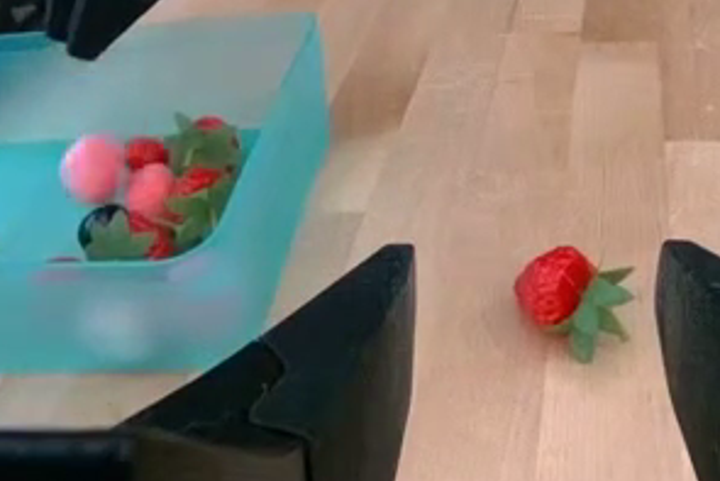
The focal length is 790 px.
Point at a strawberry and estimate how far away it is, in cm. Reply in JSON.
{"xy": [572, 294], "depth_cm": 29.5}
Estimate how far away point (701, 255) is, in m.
0.102
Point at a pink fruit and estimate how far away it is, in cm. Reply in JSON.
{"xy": [96, 155], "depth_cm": 39.4}
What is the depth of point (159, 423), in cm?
6.2
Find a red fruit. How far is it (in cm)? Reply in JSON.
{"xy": [145, 150], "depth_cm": 40.7}
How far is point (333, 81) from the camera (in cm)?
48.8
